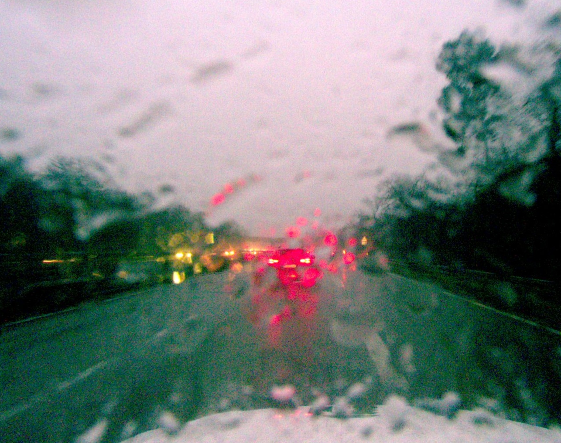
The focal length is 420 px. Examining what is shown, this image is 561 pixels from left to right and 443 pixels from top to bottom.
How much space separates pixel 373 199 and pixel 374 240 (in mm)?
4791

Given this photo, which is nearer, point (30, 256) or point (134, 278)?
point (30, 256)

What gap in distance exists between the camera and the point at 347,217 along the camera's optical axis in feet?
165

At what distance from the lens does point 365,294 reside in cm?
4896

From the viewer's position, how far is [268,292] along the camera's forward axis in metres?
15.9

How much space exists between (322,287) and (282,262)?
1777 mm

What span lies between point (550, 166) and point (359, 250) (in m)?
28.4

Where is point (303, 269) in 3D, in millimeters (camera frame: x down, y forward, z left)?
(1810, 16012, -963)

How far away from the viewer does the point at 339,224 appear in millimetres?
50222

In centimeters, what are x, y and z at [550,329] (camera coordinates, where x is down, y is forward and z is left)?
(197, 713, -502)

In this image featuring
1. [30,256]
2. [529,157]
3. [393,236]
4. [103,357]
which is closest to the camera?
[103,357]

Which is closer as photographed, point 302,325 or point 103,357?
point 103,357

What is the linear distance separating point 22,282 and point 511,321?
1289 centimetres

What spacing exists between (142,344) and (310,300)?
369 inches

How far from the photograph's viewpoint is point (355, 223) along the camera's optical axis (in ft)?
164

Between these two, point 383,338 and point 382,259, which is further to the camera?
point 382,259

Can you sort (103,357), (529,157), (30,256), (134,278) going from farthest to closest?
(529,157)
(134,278)
(30,256)
(103,357)

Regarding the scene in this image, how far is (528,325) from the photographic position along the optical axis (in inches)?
307

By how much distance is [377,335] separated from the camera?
7.05 metres

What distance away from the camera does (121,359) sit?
6331 mm

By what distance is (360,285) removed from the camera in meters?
49.3

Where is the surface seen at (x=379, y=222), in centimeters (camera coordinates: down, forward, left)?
(13, 4927, -1204)

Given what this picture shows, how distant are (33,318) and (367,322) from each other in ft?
24.4
